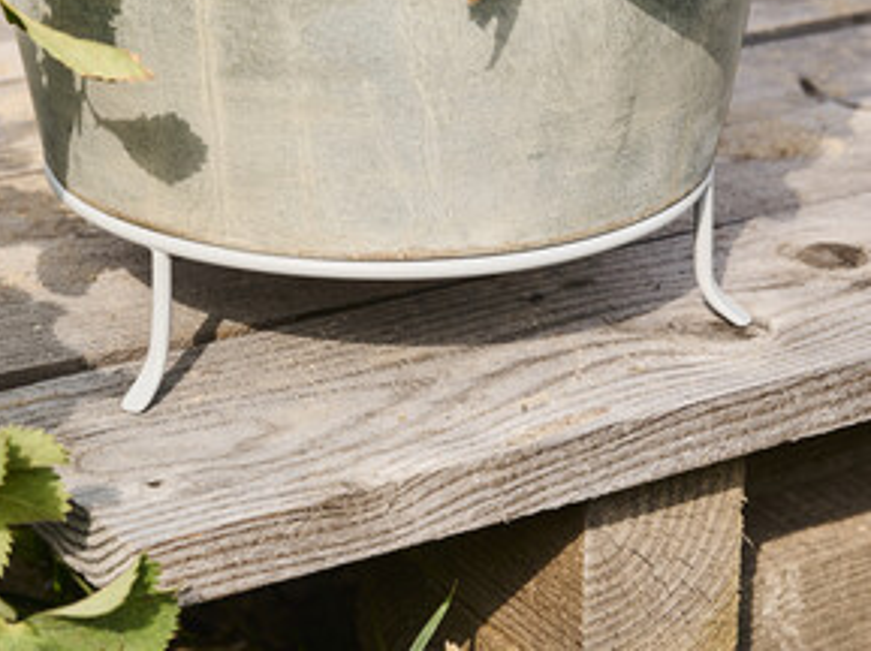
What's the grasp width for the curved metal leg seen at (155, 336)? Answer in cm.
0.8 cm
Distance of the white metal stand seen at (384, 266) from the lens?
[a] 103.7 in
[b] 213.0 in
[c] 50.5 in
[c] 50.5 in
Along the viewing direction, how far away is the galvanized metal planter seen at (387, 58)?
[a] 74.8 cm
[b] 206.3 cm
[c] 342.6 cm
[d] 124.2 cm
[d] 124.2 cm
